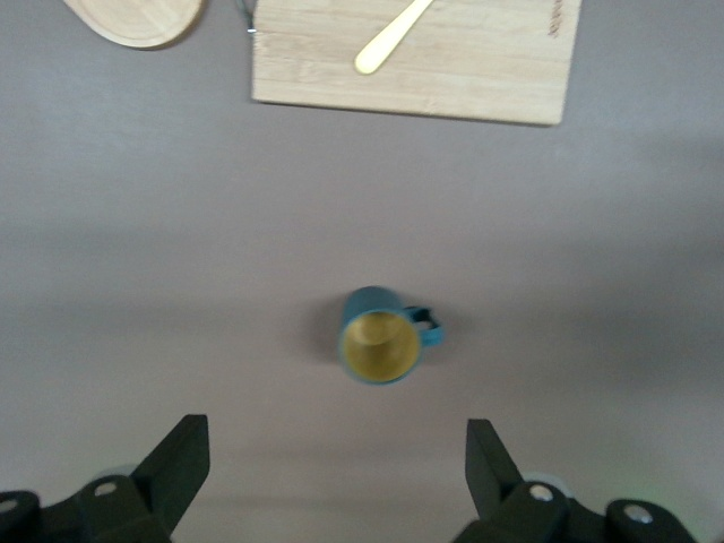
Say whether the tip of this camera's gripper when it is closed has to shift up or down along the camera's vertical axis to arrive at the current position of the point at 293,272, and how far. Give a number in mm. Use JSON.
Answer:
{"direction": "up", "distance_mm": 67}

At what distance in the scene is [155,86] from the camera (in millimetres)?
457

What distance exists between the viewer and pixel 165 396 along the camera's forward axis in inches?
21.21

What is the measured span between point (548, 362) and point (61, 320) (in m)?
0.593

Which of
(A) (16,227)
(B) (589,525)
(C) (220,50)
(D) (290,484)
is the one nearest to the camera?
(B) (589,525)

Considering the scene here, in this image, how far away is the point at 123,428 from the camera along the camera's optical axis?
546 mm

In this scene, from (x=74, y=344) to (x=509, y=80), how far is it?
22.77 inches

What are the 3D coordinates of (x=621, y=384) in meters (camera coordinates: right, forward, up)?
(0.334, 0.568, -0.141)

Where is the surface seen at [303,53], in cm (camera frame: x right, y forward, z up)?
(-6.3, 44.2, 22.6)

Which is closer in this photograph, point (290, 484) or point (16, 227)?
point (16, 227)

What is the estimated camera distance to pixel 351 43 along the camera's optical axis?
44.2 cm

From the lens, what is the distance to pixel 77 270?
1.633ft

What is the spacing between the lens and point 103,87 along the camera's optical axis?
0.455 m

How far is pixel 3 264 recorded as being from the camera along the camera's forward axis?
1.613 ft

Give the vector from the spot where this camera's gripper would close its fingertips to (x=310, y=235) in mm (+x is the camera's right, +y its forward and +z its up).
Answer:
(-53, 338, 109)

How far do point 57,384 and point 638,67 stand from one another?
76.7 cm

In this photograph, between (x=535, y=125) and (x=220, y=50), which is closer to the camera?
(x=220, y=50)

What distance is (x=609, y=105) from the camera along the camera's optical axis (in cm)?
48.5

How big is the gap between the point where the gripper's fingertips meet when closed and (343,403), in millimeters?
402

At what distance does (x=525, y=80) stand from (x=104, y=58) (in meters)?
0.439

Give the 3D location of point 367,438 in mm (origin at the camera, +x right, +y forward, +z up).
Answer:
(2, 567, -210)

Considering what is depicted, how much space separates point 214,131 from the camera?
47.1cm

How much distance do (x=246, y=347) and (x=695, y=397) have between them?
0.590 meters

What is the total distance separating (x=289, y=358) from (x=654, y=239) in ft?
1.526

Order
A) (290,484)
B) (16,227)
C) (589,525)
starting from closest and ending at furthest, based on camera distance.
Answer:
(589,525)
(16,227)
(290,484)

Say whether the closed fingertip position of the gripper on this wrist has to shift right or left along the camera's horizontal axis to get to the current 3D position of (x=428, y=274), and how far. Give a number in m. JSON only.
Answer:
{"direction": "right", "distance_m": 0.084}

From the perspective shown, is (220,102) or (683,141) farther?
(683,141)
